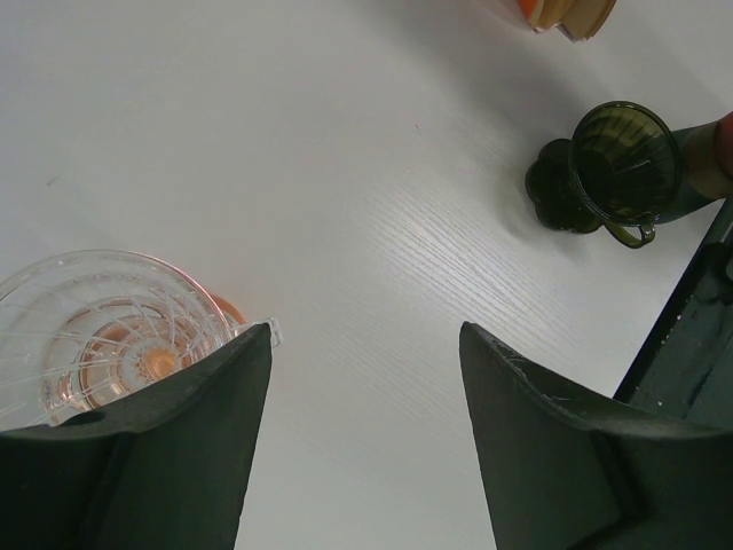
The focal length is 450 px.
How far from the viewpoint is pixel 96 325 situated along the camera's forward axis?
21.0 cm

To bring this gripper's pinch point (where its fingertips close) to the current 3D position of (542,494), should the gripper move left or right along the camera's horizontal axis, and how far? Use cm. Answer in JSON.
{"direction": "right", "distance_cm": 3.3}

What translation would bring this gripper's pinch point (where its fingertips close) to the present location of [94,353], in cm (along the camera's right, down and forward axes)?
(-13.4, 1.9, 6.8)

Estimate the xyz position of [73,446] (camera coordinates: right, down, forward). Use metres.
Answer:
(-0.034, 0.019, 0.050)

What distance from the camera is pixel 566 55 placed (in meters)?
0.455

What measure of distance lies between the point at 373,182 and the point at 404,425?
220mm

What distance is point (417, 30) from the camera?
1.397 ft

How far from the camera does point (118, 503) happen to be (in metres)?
0.061

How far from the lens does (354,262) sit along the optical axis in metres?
0.400

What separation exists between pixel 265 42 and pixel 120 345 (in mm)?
300

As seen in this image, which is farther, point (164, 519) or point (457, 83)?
point (457, 83)

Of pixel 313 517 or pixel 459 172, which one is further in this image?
pixel 459 172

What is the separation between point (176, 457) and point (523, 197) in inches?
16.45

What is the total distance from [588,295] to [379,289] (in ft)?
0.695

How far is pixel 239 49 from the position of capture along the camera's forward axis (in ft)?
1.291

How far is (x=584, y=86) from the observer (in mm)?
456

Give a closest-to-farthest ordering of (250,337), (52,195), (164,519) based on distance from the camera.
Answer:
(164,519) < (250,337) < (52,195)

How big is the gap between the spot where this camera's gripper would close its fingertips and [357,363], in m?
0.252

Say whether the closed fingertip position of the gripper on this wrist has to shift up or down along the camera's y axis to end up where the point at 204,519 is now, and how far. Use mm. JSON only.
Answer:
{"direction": "down", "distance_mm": 30}

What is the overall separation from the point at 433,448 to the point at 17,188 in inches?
16.12

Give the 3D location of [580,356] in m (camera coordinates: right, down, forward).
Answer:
(0.205, 0.077, 0.436)

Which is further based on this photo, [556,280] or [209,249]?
[556,280]

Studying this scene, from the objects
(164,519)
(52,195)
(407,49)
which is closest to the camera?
(164,519)

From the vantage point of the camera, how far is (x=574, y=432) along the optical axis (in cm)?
6.7

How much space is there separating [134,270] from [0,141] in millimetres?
283

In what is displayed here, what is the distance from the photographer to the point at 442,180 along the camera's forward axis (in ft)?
1.380

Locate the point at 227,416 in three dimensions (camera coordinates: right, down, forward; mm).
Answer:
(-33, 32, 102)
